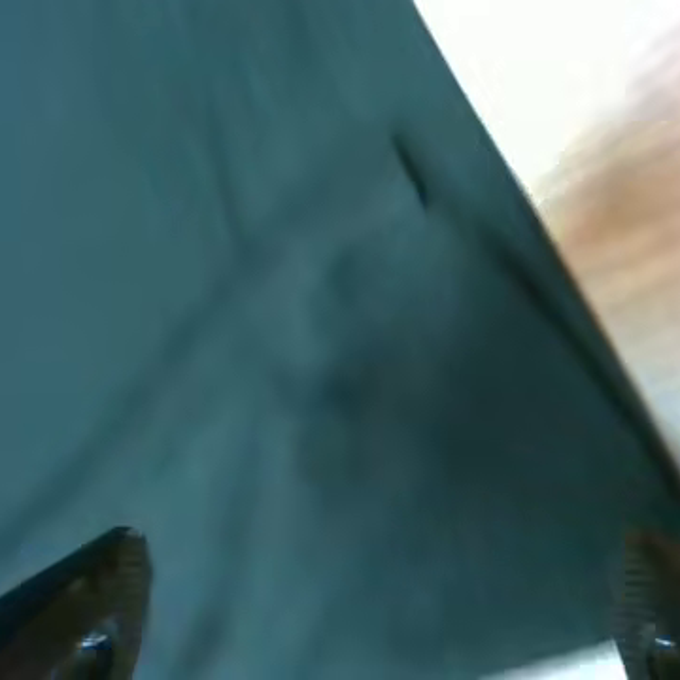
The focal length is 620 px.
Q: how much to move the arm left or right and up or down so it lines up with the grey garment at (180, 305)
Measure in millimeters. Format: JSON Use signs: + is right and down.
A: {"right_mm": -57, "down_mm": -7}
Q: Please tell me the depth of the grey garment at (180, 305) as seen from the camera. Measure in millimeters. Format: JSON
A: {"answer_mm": 175}
